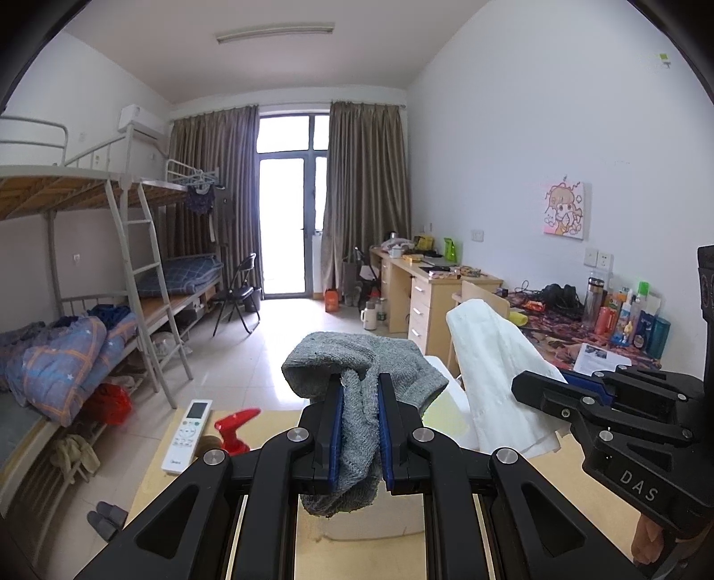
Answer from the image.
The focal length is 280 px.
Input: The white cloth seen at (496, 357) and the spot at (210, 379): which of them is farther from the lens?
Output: The spot at (210, 379).
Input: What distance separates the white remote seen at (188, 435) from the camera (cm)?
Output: Approx. 35.9 cm.
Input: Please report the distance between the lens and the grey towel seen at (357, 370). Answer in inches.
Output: Approx. 4.6 in.
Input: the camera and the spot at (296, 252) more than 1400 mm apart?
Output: Yes.
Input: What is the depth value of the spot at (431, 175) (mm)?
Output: Approx. 2691 mm.
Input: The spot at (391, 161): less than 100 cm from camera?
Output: No.
